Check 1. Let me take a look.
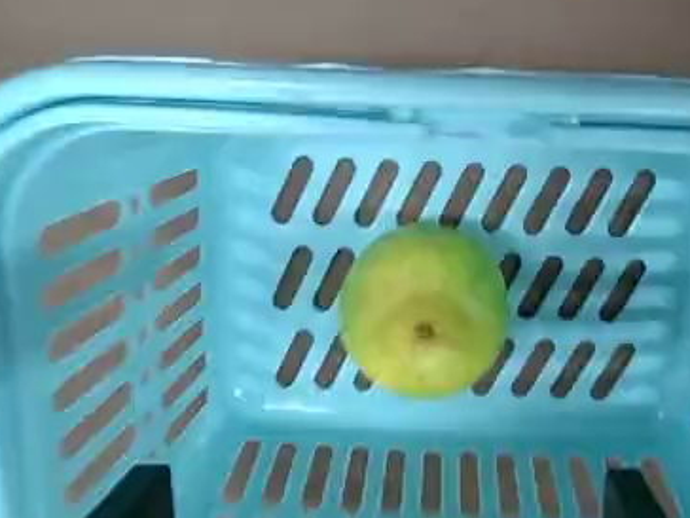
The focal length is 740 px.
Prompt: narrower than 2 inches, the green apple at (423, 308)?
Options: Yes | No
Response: No

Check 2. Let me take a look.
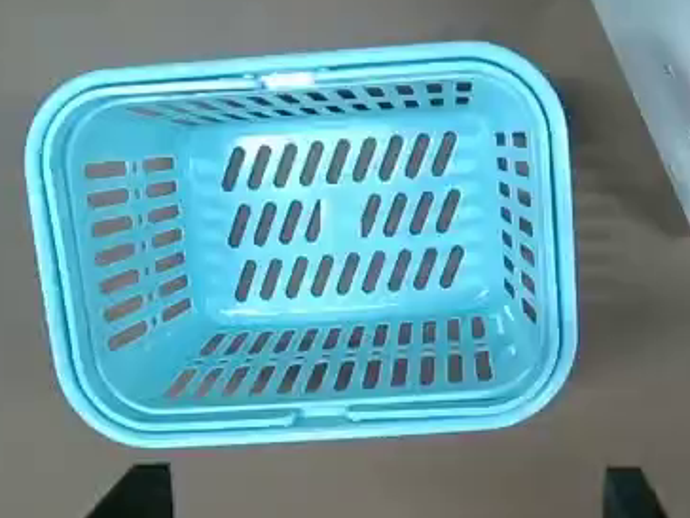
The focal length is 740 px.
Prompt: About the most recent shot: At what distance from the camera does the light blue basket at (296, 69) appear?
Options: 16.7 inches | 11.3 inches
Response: 16.7 inches

